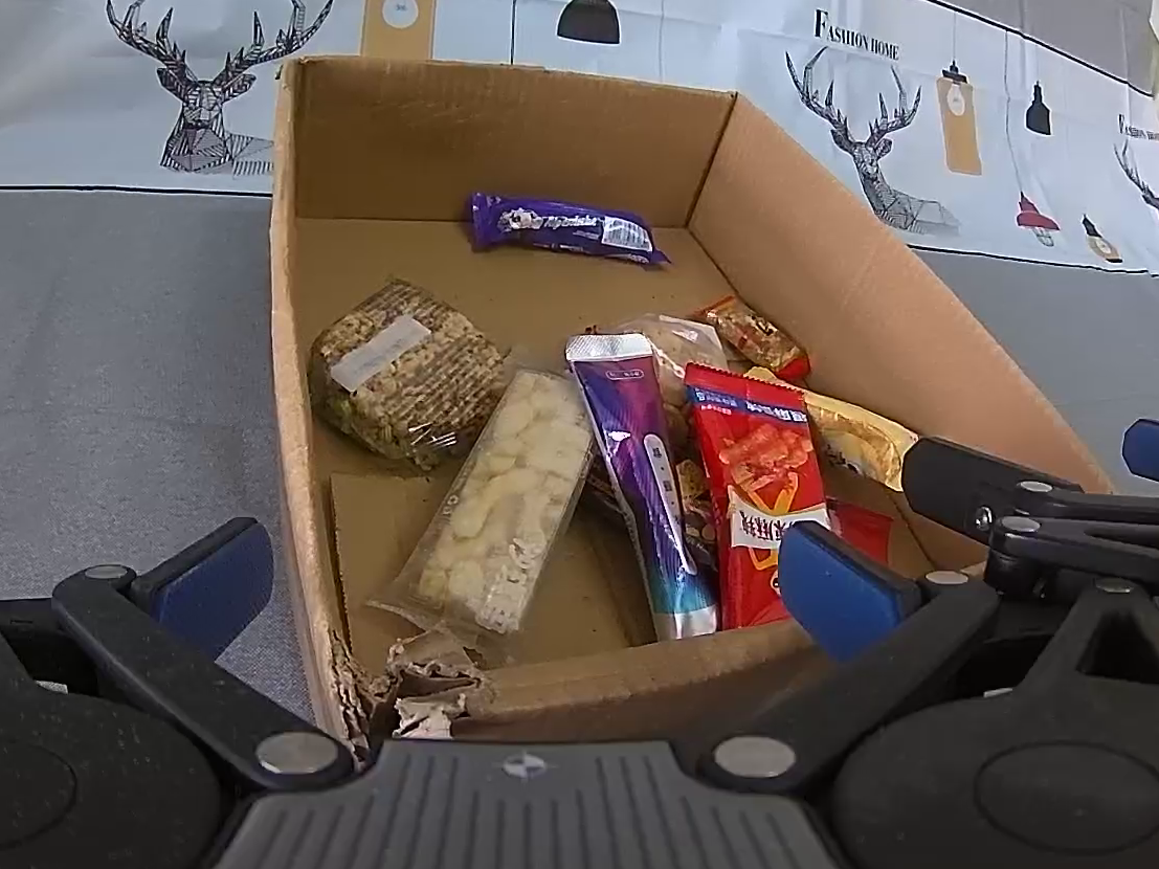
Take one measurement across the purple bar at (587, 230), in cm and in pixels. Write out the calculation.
Real span ~ 11.0 cm
Endpoints: (469, 220), (653, 237)
Span in the image = sqrt((653 - 469)**2 + (237 - 220)**2) = 185 px
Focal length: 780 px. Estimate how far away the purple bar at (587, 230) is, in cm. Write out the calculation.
Distance from the camera = focal length * real span / span in the image = 780 * 11.0 / 185 = 46.4 cm
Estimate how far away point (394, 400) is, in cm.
31.8
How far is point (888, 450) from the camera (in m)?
0.32
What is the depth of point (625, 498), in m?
0.29
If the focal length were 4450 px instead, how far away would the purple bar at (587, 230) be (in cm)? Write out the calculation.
Distance from the camera = focal length * real span / span in the image = 4450 * 11.0 / 185 = 264.6 cm
